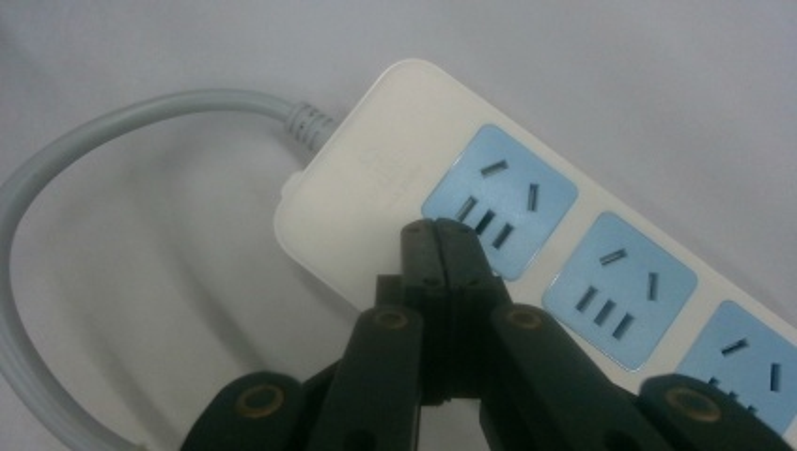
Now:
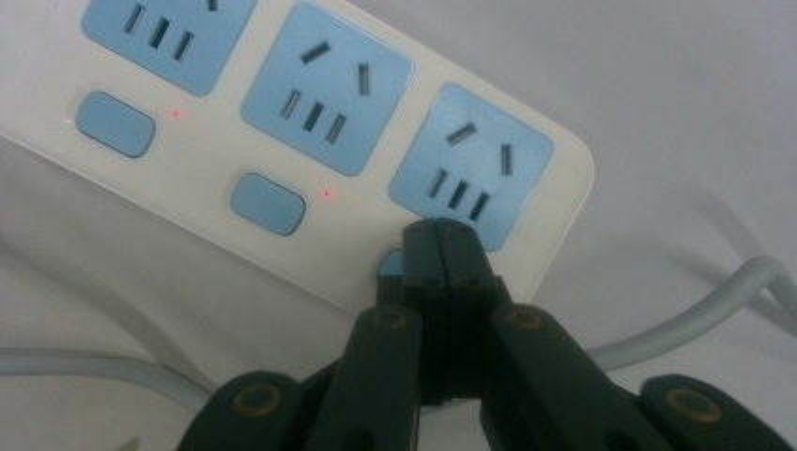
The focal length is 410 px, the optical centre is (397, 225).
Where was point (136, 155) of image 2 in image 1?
hidden
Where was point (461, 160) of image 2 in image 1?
[734, 370]
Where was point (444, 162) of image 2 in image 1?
[718, 369]
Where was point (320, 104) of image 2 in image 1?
[612, 302]
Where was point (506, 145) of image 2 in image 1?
[776, 364]
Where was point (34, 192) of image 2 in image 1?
[295, 315]
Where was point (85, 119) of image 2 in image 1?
hidden
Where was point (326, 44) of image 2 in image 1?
[623, 251]
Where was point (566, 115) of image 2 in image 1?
[785, 317]
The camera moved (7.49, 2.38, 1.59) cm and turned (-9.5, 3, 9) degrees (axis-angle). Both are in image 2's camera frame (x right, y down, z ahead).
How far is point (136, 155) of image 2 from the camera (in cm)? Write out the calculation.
Same point in image 1: hidden, so can't triangulate
Depth ≈ 10.1 cm
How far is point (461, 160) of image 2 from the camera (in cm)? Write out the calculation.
Same point in image 1: (734, 370)
Lens distortion: small
Corrected for the turn = (734, 370) rotated by (9.5, -3, -9) degrees = (701, 245)
Shift in x = 701 − 461 = 240 px
Pixels from centre = 701 − 397 = 304 px
Depth = (focal length × move right − pixels from centre × move ahead) ÷ shift = (410 × 7.49 − 304 × 1.59) ÷ 240 = (3070.9 − 483.36) ÷ 240 = 2587.54 ÷ 240 = 10.8 cm
